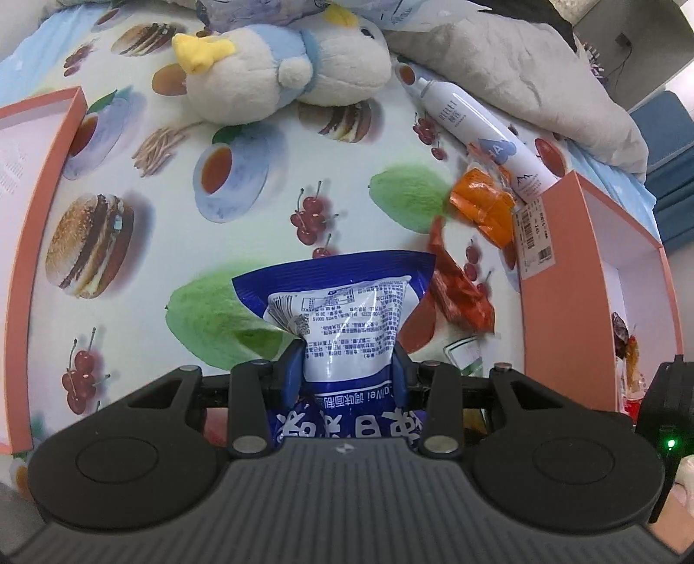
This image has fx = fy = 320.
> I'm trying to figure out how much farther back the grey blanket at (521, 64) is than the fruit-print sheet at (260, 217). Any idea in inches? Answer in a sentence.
The grey blanket at (521, 64) is 7.0 inches farther back.
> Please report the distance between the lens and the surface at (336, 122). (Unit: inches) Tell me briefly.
Somewhere near 13.4 inches.
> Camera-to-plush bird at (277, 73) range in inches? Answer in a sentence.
I'd say 9.3 inches.
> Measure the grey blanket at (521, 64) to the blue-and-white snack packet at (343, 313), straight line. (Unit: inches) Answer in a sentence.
It comes to 24.0 inches.
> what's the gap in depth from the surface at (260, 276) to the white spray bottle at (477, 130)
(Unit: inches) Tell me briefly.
8.0 inches more distance.
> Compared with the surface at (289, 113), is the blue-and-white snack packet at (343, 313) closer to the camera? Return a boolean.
true
